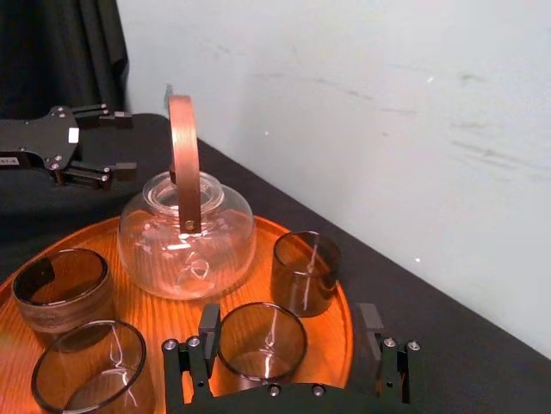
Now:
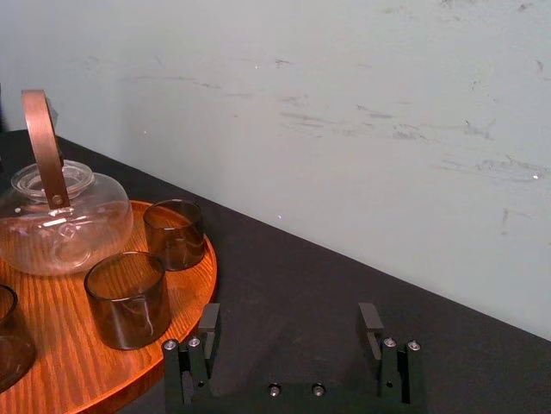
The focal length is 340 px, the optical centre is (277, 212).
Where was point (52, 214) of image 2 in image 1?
[181, 237]
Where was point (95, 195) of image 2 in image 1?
[223, 215]
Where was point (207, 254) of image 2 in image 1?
[338, 304]
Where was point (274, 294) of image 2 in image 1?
hidden
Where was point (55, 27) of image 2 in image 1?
[191, 15]
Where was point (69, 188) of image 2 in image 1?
[199, 208]
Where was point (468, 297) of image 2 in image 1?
out of view
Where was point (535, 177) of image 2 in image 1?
out of view
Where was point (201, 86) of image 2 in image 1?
[346, 94]
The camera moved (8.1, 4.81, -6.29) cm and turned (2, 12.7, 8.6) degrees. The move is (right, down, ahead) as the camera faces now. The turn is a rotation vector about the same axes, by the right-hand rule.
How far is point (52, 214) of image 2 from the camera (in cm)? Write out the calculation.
Match in image 1: (181, 237)
Lens distortion: small
Without the rotation = (181, 237) rotated by (-2, -12.7, -8.6) degrees = (99, 273)
Parallax in y = 273 - 214 = 59 px
Pixels from centre = 273 - 212 = 61 px
Depth = (focal length · move down - pixels from centre · move ahead) / parallax = (340 · 4.81 - 61 · (-6.29)) / 59 = (1635.4 - (-383.69)) / 59 = 2019.09 / 59 = 34.2 cm
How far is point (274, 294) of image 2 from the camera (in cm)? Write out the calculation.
Match in image 1: hidden, so can't triangulate
Estimated depth ≈ 37.1 cm
